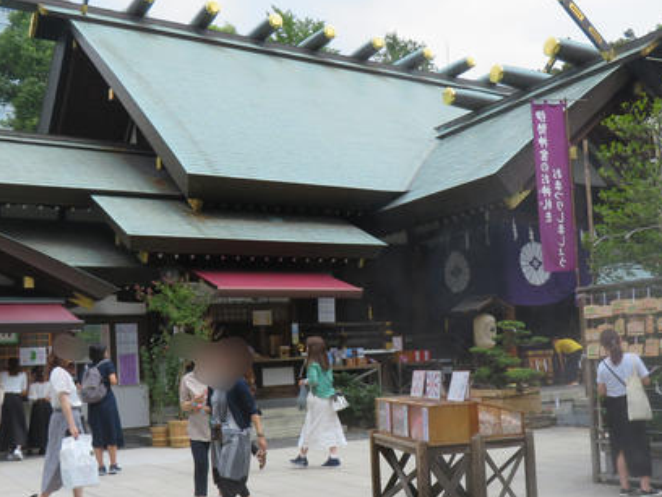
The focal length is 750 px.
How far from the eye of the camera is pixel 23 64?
2820cm

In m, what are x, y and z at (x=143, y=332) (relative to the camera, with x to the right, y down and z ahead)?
(-3.76, 1.70, 15.35)

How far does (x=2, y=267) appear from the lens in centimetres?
1311

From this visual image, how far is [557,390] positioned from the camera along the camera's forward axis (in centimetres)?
1625

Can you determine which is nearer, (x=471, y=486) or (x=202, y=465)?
(x=471, y=486)

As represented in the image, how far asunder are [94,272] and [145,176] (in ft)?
11.0

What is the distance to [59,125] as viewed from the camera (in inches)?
810

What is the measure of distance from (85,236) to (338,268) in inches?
212

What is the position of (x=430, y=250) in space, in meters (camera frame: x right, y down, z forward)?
(2.35, 0.07, 17.62)

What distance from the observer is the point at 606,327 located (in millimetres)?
7515

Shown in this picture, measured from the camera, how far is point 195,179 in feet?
49.1

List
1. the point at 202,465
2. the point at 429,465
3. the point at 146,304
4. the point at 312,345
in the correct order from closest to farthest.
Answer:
the point at 429,465 → the point at 202,465 → the point at 312,345 → the point at 146,304

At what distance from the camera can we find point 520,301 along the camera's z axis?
1591cm

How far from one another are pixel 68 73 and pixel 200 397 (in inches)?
594

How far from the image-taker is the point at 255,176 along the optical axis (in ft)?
51.2

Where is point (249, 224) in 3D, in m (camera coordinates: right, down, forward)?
(-1.68, -0.47, 15.87)

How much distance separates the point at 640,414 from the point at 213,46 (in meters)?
17.5

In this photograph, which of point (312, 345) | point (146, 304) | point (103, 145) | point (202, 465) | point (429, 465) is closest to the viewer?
point (429, 465)

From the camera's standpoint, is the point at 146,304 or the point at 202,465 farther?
the point at 146,304

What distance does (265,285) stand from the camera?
1489 cm

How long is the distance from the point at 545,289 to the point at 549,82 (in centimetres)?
497

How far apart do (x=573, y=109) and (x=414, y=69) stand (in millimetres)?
10643
